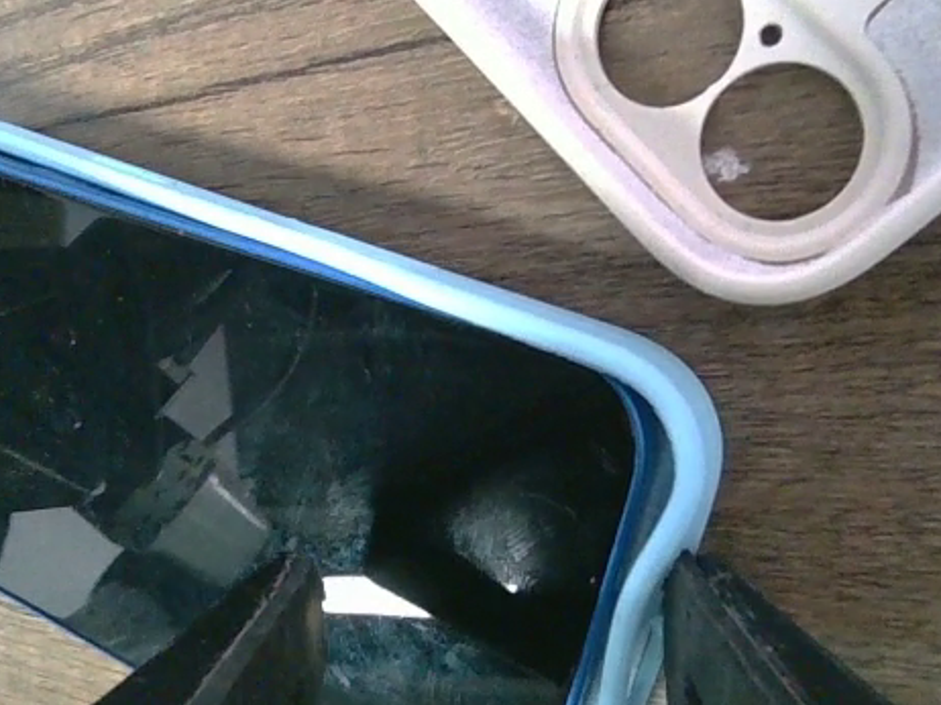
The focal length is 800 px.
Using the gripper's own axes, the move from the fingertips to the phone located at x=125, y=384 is two inches left, one inch up and one inch forward.
